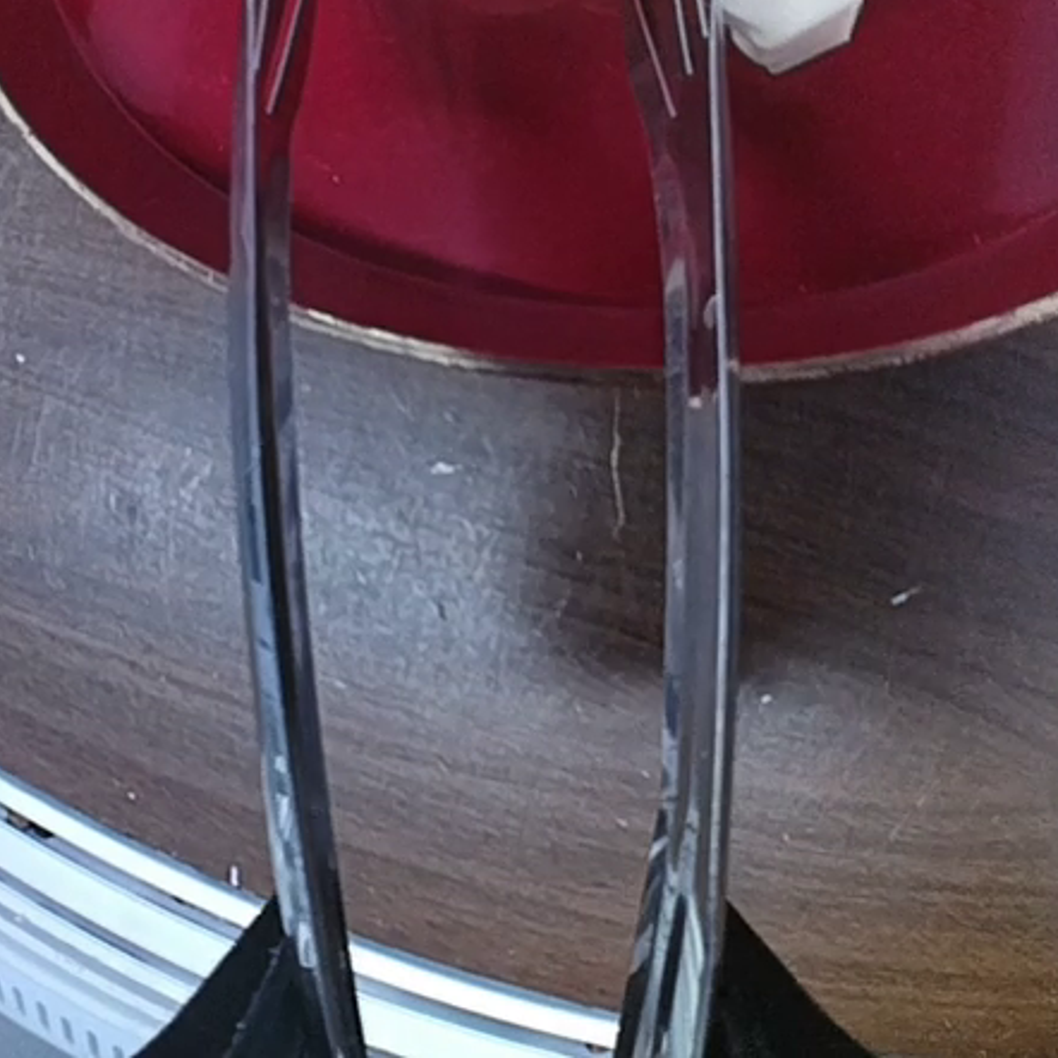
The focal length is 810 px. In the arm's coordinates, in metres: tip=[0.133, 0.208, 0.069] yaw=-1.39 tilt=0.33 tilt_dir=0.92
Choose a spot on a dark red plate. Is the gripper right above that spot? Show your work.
Dark red plate: pixel (1023, 125)
Going straight down, the gripper lands at: (569, 704)
Error right in the image ~ 0.083 m
Error up in the image ~ 0.109 m
Image right, in the arm's axes = (cos(yaw), sin(yaw)) = (cos(-1.39), sin(-1.39)) = (0.180, -0.984)
Image up, in the arm's axes = (-sin(yaw), cos(yaw)) = (0.984, 0.180)
Move = error right * image right + error up * image up = 0.083 * (0.180, -0.984) + 0.109 * (0.984, 0.180) = (0.122, -0.062) m
New position = tip + move = (0.133, 0.208) + (0.122, -0.062) = (0.255, 0.146) m
Length of the move = sqrt(0.122**2 + (-0.062)**2) = 0.137 m
Lined up (within 0.02 m)? 0.137 >= 0.02, so no
